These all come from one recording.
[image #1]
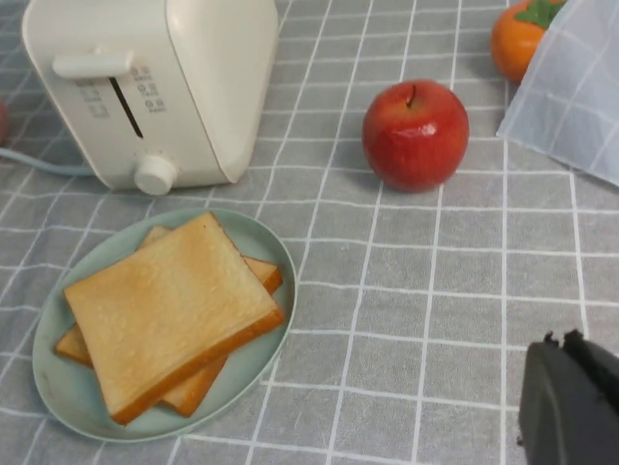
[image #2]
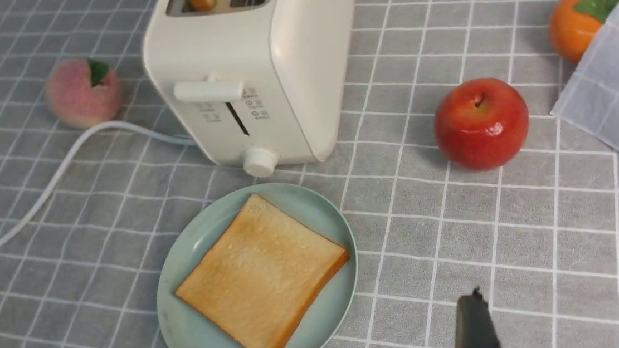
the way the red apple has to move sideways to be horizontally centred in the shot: left.
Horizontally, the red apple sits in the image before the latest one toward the right.
